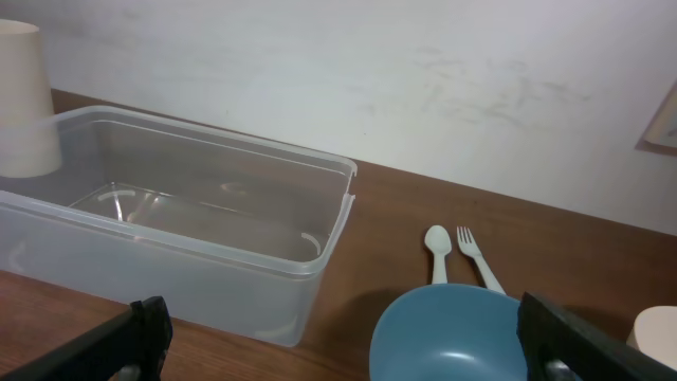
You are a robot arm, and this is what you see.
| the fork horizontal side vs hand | right |
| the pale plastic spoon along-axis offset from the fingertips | 11.3 inches |
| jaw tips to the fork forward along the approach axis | 11.8 inches |
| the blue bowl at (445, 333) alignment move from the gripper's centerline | right by 3.5 inches; down by 6.1 inches |
